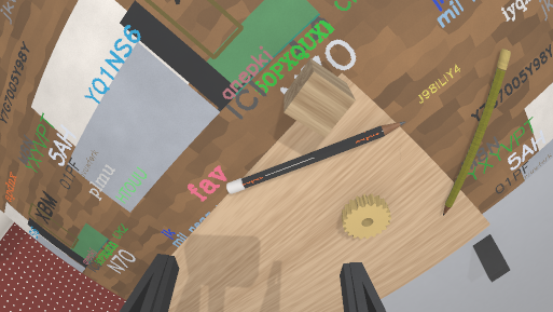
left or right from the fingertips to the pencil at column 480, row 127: Right.
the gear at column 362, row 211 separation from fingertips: 13.8 cm.
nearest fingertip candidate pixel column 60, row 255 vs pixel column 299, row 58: Pixel column 299, row 58.
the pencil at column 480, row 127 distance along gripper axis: 10.7 cm.
